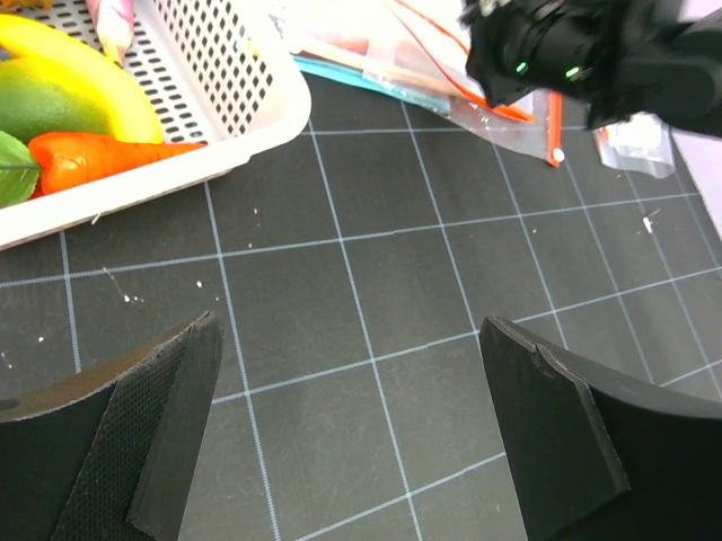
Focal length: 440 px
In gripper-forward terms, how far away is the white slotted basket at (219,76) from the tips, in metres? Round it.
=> 0.26
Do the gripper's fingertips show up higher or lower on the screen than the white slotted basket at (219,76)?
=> Lower.
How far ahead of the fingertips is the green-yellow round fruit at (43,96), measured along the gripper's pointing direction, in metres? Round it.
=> 0.17
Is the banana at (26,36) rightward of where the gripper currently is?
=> No.
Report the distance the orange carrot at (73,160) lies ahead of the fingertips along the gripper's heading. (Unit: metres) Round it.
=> 0.13
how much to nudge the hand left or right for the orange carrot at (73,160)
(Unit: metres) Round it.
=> 0.16 left
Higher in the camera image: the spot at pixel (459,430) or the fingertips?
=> The fingertips.
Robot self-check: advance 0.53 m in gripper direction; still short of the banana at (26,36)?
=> No.
